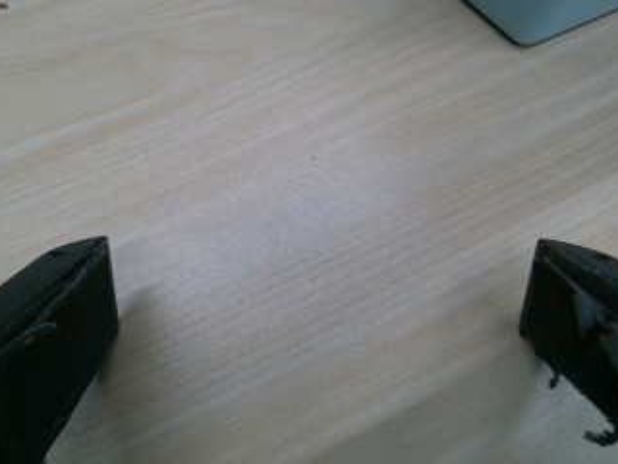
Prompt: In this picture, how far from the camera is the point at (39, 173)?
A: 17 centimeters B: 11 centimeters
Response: B: 11 centimeters

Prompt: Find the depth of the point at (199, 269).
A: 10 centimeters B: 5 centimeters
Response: A: 10 centimeters

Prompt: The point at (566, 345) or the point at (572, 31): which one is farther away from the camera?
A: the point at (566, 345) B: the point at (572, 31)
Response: B: the point at (572, 31)

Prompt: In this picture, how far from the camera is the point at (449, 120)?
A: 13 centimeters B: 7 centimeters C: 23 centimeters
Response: A: 13 centimeters

